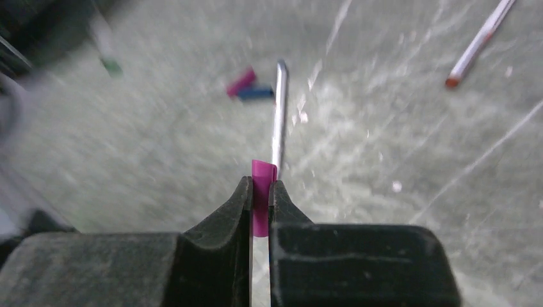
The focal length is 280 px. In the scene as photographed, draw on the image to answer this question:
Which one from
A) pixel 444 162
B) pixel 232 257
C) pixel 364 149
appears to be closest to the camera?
pixel 232 257

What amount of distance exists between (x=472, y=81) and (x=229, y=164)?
247mm

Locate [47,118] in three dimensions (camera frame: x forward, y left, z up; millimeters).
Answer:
(488, 406, 60)

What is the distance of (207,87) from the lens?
0.356 metres

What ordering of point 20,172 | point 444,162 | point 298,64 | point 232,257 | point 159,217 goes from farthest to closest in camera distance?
point 20,172 → point 159,217 → point 298,64 → point 444,162 → point 232,257

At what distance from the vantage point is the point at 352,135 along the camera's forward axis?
268mm

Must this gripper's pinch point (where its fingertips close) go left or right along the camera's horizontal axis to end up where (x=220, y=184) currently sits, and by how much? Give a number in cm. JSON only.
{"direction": "left", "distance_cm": 5.7}

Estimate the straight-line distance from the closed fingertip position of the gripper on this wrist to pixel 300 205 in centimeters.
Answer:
12.9

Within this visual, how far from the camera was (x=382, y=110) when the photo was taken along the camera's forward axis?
0.262m

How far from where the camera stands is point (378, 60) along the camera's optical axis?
0.276m

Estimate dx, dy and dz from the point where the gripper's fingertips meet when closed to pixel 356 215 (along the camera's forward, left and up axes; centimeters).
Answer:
(9.9, -7.8, -3.8)

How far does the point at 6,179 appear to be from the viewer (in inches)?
18.93

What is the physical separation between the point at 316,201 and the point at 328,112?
90 millimetres

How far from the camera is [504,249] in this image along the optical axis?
0.202m

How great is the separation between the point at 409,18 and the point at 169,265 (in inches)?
12.40

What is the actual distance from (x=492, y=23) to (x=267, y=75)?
21.6cm

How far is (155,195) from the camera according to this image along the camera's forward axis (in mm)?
345

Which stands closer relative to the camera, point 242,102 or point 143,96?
point 242,102

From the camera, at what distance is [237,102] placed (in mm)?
331

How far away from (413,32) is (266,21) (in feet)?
0.564

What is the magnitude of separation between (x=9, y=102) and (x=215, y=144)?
1.480ft

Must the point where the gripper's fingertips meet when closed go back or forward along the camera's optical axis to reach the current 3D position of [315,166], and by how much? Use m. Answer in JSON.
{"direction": "forward", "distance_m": 0.125}

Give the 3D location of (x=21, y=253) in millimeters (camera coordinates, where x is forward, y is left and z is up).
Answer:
(34, 32, -13)

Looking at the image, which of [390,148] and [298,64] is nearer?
[390,148]

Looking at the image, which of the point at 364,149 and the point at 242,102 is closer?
the point at 364,149

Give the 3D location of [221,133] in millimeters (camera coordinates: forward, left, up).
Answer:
(329, 65, 23)

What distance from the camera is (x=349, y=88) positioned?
28.1 cm
